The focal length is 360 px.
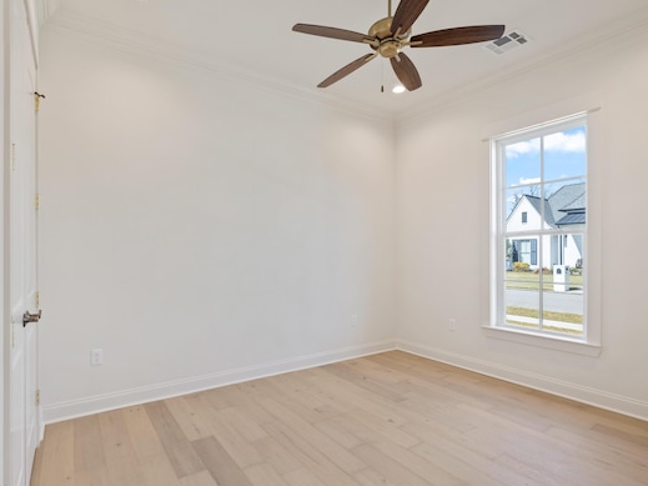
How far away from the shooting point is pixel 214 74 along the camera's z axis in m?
3.29

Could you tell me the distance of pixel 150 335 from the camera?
2.89 metres

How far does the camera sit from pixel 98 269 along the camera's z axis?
2.67 m

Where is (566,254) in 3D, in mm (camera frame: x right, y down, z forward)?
(2123, 103, 3361)

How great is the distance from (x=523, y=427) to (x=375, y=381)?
1.24 metres

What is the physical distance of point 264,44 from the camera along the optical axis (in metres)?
3.08

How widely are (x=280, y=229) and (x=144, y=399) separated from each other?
194cm

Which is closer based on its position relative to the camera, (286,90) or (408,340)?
(286,90)

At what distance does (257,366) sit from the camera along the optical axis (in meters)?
3.49

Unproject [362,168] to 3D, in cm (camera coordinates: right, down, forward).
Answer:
(45, -90, 444)

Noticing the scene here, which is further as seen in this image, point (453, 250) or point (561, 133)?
point (453, 250)

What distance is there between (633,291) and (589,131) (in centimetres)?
131

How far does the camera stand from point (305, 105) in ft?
12.9

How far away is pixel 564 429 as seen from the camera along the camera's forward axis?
8.68 ft

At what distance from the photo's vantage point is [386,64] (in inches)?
135

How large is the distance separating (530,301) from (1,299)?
3.92 meters

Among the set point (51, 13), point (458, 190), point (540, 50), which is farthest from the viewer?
point (458, 190)

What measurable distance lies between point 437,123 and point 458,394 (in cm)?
290

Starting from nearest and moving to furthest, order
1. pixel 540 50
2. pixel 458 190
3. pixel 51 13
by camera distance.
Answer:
pixel 51 13 → pixel 540 50 → pixel 458 190

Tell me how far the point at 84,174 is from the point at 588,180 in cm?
402

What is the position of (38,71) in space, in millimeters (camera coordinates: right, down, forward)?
(-1929, -1151, 2329)

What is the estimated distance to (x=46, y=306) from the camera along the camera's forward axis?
96.5 inches
